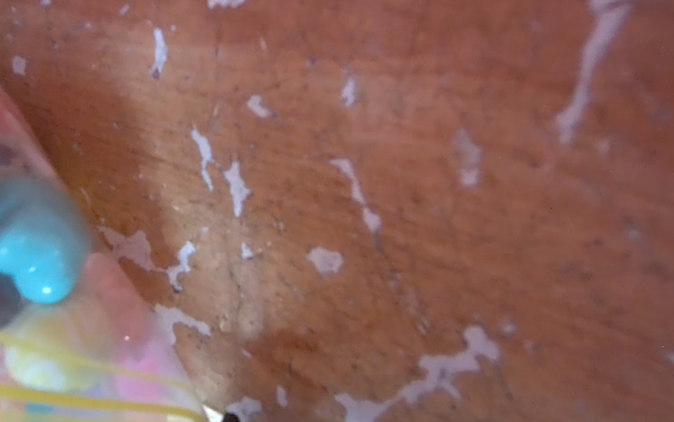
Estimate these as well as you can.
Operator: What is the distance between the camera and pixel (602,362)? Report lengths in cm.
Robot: 7.8 centimetres
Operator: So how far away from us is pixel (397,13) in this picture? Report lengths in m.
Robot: 0.070 metres
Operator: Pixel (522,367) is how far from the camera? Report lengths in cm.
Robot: 8.2 centimetres
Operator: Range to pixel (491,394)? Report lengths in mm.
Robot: 84 millimetres
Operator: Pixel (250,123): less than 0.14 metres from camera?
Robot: Yes
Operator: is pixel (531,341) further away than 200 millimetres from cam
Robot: No
